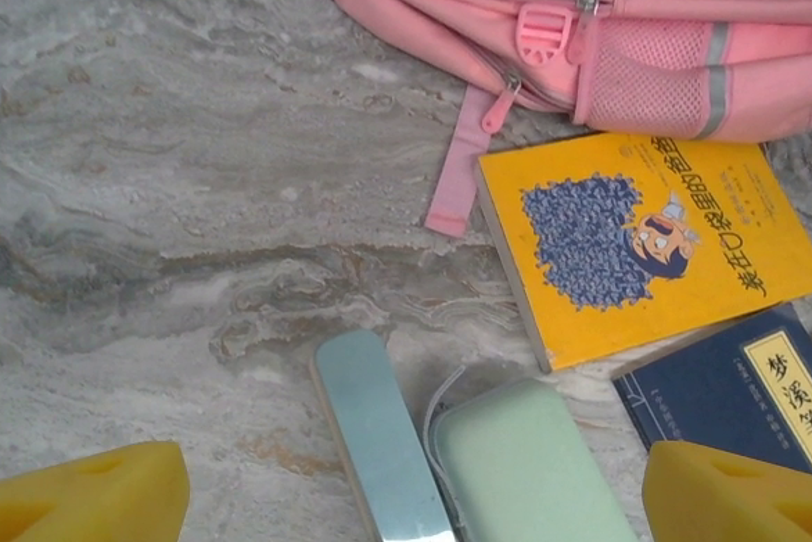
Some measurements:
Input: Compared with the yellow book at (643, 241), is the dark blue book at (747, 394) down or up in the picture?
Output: down
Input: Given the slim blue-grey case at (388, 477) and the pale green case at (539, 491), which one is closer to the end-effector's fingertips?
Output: slim blue-grey case
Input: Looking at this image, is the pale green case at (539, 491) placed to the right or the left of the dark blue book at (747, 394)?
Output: left
